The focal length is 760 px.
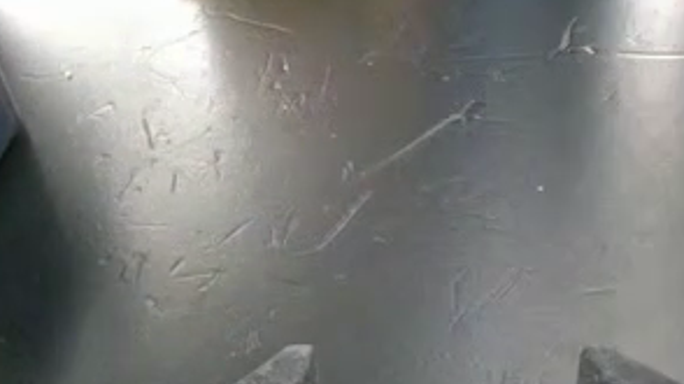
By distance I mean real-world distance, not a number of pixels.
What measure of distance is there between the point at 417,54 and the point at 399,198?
0.06 m

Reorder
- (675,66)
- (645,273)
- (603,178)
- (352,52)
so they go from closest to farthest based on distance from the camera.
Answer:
1. (645,273)
2. (603,178)
3. (675,66)
4. (352,52)

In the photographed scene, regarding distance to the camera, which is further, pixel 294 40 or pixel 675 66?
pixel 294 40

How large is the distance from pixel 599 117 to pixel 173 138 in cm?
12.2

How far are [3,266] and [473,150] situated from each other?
0.418ft

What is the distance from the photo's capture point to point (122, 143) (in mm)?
232

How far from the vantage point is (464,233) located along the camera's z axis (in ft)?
0.58

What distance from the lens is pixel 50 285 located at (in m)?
0.19

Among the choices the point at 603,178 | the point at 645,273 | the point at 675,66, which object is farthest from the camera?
the point at 675,66

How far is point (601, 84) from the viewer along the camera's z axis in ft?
0.68

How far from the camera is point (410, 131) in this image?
0.21 metres

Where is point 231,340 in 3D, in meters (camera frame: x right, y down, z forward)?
(-0.024, 0.033, 0.168)

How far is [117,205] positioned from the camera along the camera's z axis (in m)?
0.21

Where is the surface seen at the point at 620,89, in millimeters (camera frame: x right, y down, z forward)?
(76, -28, 205)

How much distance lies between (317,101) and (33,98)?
0.10 metres

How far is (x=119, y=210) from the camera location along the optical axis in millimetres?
209

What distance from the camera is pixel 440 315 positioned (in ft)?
0.53

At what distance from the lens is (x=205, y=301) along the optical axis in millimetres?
178

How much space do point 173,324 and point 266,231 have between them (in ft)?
0.11

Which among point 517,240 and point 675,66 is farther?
point 675,66

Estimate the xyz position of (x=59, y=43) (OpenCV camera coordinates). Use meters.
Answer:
(-0.104, -0.054, 0.288)

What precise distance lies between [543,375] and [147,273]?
9.9 centimetres

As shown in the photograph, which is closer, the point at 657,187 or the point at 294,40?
the point at 657,187
